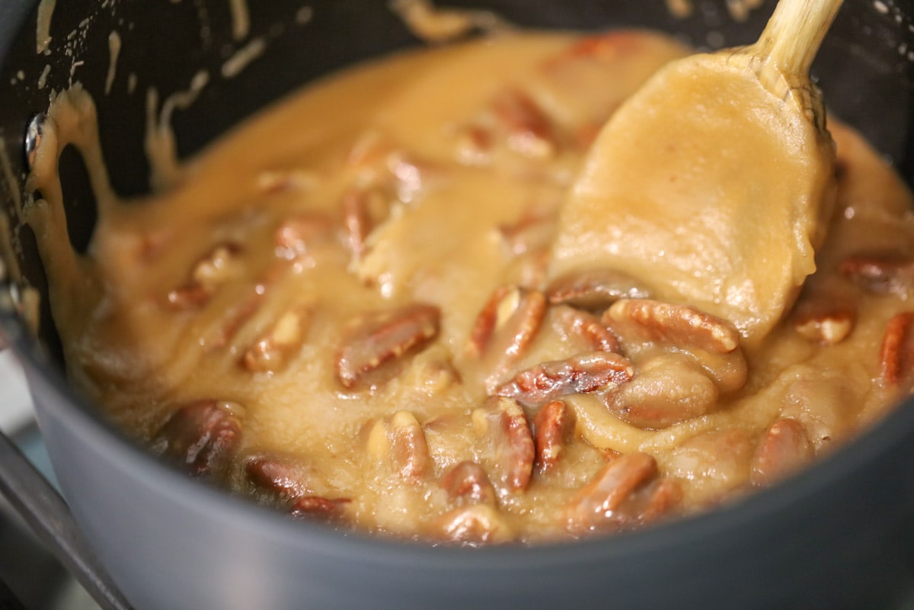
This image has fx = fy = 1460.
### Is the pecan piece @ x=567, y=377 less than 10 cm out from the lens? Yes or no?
No

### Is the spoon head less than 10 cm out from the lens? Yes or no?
No

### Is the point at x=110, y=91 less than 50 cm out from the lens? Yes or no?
Yes

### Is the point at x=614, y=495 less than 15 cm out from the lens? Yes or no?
No

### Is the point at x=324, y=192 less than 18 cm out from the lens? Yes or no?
No

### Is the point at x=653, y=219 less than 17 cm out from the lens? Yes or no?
No

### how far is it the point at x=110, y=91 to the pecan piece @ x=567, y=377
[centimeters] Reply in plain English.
They're about 13.8 cm apart.

